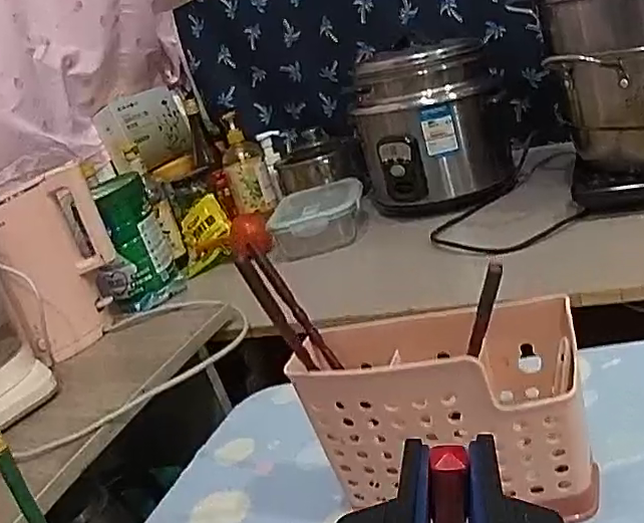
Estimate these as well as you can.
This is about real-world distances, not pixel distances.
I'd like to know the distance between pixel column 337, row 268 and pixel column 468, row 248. roughly 20.0 centimetres
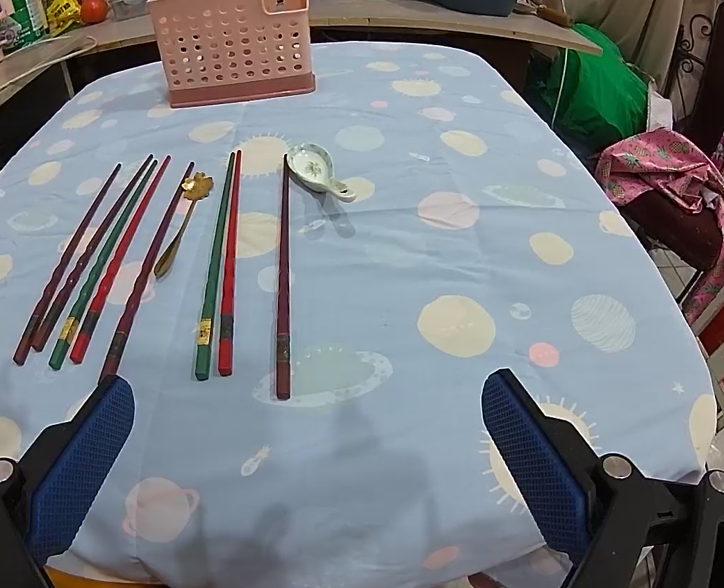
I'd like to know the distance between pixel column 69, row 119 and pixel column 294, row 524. roughly 59.9 centimetres
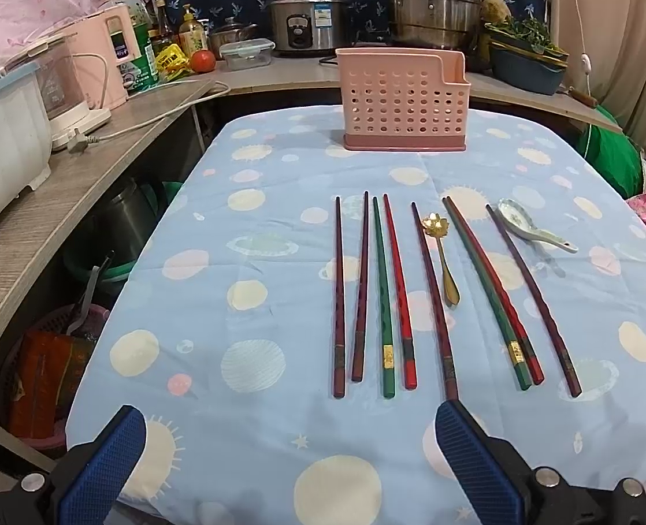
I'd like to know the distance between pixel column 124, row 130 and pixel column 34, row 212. roughly 21.6 centimetres
